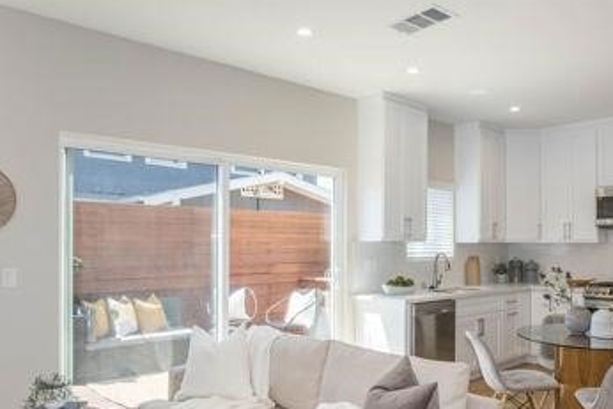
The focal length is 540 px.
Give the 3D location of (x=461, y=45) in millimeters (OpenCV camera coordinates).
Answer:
(1137, -1147, 3994)

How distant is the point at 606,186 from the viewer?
5963mm

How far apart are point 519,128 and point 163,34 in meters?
4.55

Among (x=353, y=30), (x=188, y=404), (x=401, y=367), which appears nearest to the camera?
(x=401, y=367)

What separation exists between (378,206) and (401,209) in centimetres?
28

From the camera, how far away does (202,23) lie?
3787 mm

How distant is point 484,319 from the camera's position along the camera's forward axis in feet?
18.8

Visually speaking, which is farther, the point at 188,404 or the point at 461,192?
the point at 461,192

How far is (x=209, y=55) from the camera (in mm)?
4405

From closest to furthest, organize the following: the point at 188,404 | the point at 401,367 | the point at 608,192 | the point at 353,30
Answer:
the point at 401,367 → the point at 188,404 → the point at 353,30 → the point at 608,192

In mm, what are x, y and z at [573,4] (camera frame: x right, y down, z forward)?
(1613, -1196, 3290)

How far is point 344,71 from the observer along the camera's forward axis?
15.4 feet

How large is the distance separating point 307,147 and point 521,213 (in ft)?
10.3

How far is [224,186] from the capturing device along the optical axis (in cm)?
459

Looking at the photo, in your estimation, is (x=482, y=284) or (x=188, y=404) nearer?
(x=188, y=404)

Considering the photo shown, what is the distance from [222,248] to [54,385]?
6.63 ft

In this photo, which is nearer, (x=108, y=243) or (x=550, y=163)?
(x=108, y=243)

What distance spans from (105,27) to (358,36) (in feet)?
5.69

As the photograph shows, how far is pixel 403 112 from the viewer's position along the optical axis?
5.47 meters

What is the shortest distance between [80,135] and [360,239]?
8.97 feet

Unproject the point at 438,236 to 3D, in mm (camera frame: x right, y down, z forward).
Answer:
(1579, 390, 6336)

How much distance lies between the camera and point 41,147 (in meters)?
3.71

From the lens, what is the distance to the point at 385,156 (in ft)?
17.3
